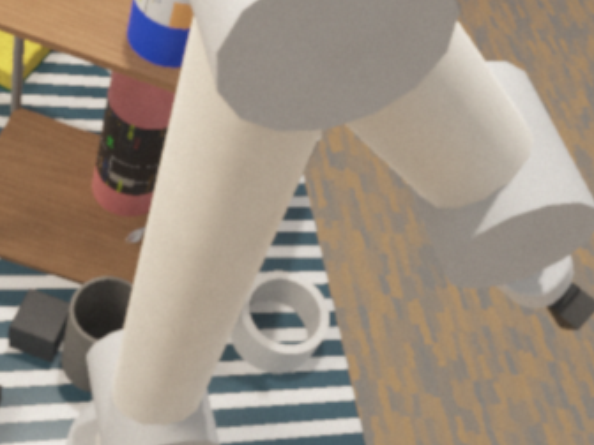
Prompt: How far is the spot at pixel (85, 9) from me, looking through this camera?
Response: ~64.0 cm

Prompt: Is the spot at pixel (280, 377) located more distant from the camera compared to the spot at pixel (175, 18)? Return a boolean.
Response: true

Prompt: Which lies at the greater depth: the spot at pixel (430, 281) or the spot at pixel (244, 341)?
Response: the spot at pixel (430, 281)

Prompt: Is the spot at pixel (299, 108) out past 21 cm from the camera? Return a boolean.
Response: true

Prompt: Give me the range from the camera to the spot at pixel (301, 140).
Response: ~36.9 cm

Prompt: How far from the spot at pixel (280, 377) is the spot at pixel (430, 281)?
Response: ~126.5 cm

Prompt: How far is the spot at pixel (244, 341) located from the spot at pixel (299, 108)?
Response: ~56.5 cm

